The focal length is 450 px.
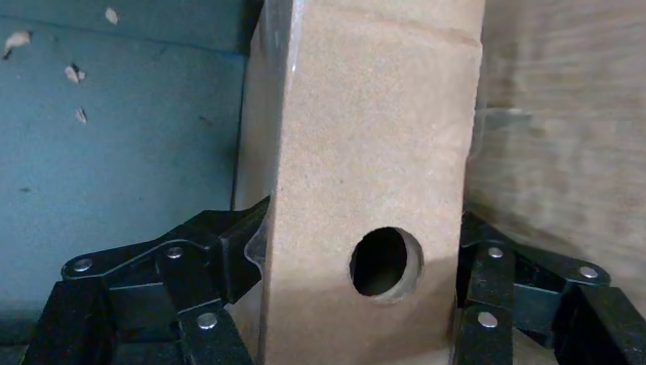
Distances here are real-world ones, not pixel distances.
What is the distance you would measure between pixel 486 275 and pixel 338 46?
66mm

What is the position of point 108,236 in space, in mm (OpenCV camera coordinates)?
(-118, 30, 243)

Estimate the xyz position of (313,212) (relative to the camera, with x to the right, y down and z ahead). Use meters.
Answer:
(-0.002, 0.007, 0.111)

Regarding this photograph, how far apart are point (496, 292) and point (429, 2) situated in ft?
0.239

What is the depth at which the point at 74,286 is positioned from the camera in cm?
9.7

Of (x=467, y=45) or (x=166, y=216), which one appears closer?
(x=467, y=45)

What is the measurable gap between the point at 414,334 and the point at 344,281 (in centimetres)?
2.5

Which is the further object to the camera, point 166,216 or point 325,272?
point 166,216

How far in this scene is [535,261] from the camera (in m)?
0.114

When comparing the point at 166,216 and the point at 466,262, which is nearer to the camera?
the point at 466,262

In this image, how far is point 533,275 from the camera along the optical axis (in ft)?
0.376

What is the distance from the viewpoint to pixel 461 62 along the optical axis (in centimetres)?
11.7

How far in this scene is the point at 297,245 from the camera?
11.1 centimetres

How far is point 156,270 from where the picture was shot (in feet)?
0.359

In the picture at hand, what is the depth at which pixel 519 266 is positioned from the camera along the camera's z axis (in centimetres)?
11.8

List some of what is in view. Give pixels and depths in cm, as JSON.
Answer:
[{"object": "cardboard box", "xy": [361, 163], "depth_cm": 11.3}]

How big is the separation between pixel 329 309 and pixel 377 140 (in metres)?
0.044

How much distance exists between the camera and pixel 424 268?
119 millimetres
